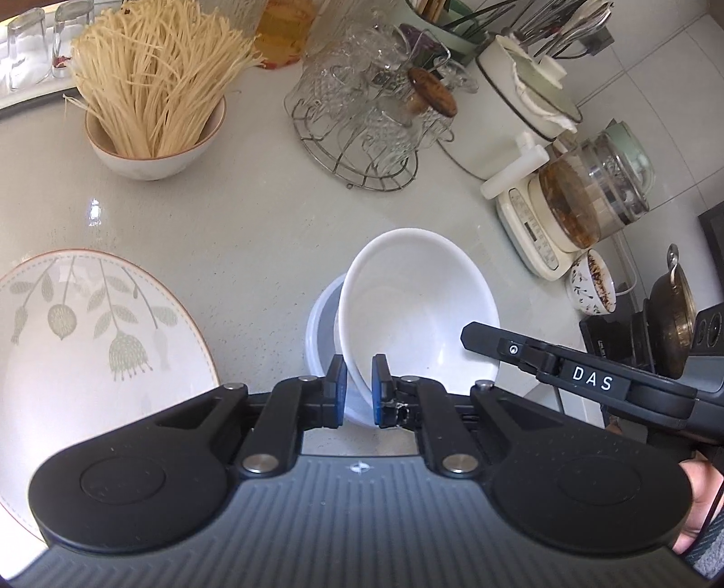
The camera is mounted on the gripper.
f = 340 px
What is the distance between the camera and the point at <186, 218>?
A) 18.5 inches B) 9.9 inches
B) 9.9 inches
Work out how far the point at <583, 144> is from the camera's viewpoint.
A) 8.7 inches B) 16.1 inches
B) 16.1 inches
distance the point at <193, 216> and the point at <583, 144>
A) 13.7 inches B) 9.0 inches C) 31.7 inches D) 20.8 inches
D) 20.8 inches
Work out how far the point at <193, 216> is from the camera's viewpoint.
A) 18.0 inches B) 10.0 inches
B) 10.0 inches
